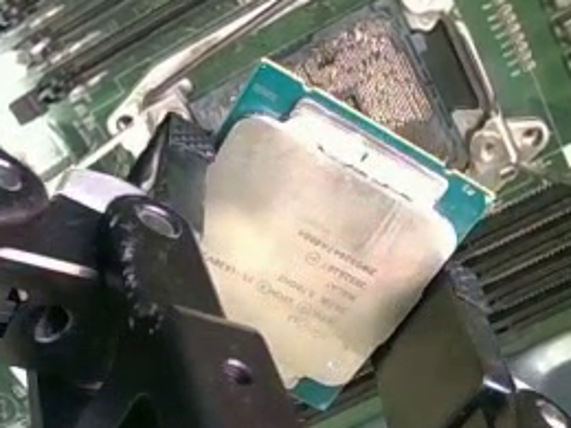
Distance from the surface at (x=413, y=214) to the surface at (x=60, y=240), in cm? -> 6.1 centimetres
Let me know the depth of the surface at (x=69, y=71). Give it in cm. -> 22.8 centimetres
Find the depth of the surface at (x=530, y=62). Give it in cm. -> 23.5 centimetres
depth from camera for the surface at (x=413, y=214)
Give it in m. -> 0.144 metres
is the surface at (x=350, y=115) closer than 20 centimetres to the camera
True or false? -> true
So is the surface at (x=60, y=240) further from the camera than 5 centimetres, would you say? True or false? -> true
